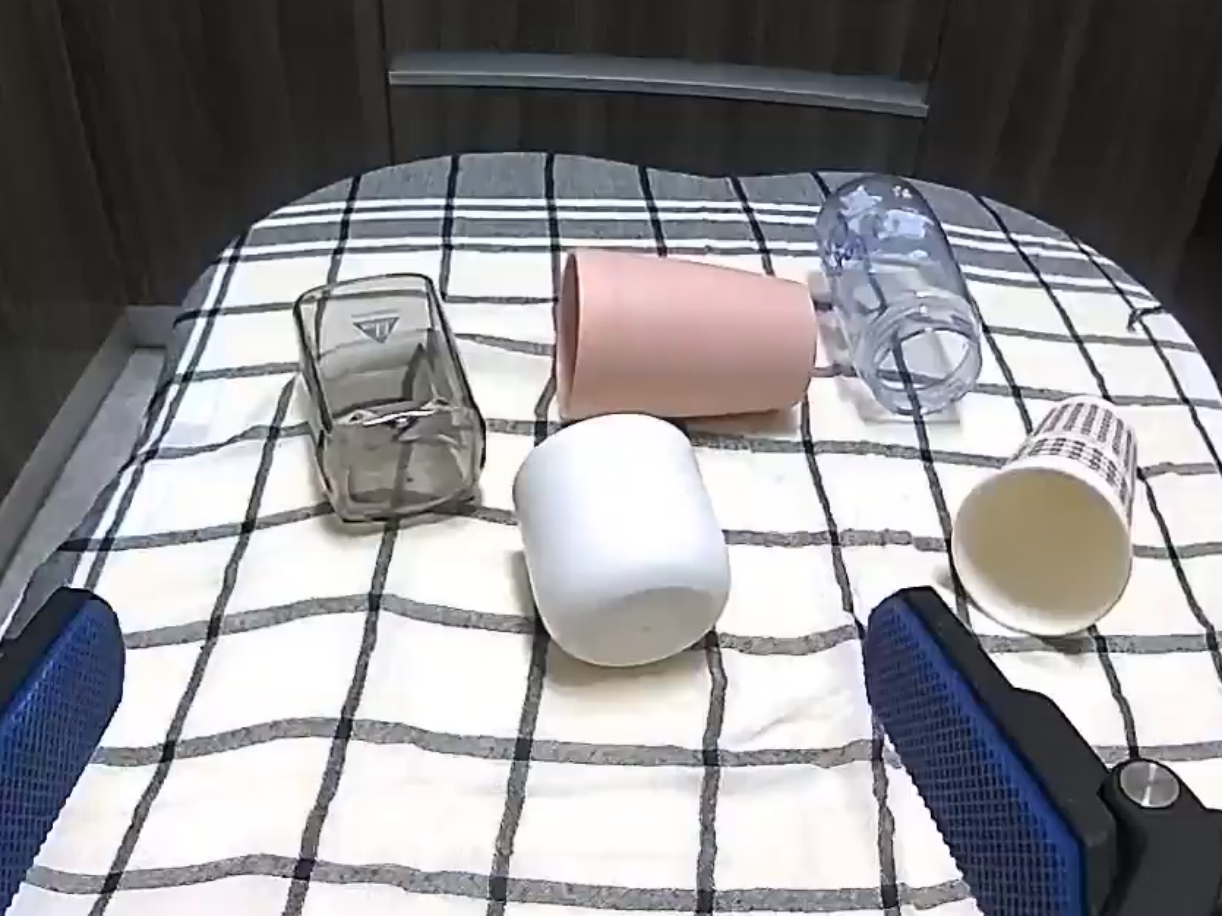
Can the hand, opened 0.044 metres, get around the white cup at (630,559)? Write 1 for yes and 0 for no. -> 0
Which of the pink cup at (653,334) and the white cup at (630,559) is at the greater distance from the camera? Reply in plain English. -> Given the pink cup at (653,334) and the white cup at (630,559), the farther one from the lens is the pink cup.
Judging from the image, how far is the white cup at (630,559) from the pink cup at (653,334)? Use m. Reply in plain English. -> A string stretched from the white cup at (630,559) to the pink cup at (653,334) would measure 0.117 metres.
